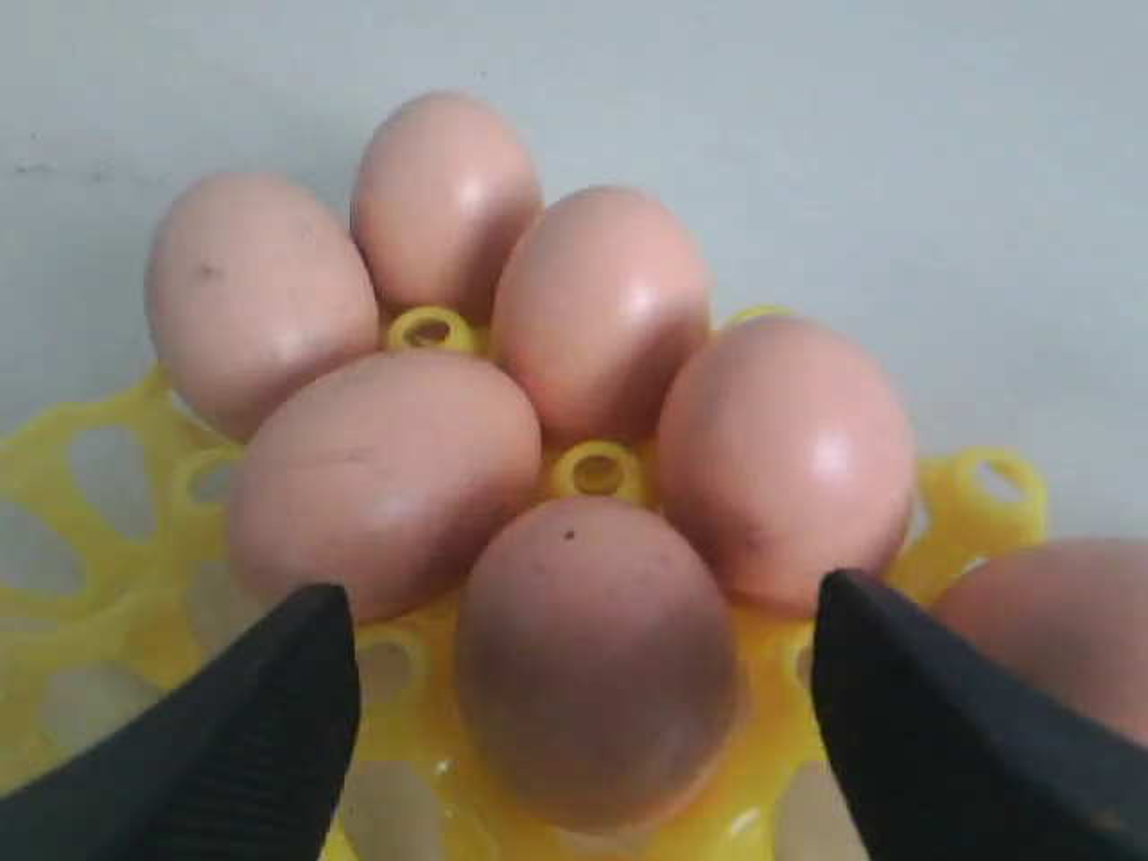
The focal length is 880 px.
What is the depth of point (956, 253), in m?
0.246
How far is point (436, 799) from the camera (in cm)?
13.0
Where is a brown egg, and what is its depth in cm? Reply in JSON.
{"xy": [592, 655], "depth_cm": 11.3}
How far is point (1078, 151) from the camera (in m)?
0.266
